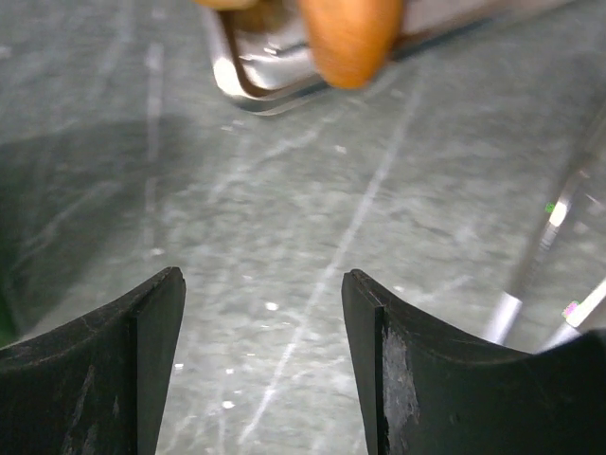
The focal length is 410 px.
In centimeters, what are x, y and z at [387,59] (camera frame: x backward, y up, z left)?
(-28.5, 11.6, -5.8)

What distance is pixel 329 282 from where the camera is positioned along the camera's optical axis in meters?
0.310

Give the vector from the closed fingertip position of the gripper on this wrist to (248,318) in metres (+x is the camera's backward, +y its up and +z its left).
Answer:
(-0.181, -0.056, 0.029)

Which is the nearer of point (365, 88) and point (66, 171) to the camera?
point (365, 88)

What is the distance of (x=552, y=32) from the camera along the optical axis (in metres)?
0.264

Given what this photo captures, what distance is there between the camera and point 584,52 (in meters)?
0.260

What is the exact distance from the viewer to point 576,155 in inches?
10.41

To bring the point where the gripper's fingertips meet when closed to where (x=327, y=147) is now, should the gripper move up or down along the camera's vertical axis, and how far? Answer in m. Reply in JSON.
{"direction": "up", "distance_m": 0.077}

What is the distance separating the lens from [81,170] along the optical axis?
36.5cm

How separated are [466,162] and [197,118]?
0.207 metres

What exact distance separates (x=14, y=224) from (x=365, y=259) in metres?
0.345

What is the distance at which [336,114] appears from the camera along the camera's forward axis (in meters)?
0.302

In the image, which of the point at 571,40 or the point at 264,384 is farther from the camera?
the point at 264,384

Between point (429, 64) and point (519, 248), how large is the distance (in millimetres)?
136

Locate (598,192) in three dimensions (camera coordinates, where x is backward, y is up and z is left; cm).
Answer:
(-26.2, 2.1, -18.2)

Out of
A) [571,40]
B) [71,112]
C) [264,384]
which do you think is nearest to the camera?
[571,40]

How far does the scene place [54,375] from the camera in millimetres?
62

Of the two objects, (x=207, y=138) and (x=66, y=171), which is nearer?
(x=207, y=138)

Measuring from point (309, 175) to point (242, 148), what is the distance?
5.8cm

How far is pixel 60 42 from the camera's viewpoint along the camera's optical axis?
363 mm

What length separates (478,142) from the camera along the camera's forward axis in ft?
0.913

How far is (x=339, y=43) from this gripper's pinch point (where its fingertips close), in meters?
0.168

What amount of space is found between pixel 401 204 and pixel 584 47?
0.473ft

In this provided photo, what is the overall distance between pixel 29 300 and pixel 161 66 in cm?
26.3

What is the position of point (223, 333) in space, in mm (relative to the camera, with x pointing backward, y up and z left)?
(-336, -87, 66)

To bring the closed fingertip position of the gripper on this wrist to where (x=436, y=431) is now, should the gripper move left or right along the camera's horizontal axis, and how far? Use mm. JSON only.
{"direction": "right", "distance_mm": 35}

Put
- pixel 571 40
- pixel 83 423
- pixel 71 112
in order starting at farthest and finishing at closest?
pixel 71 112, pixel 571 40, pixel 83 423
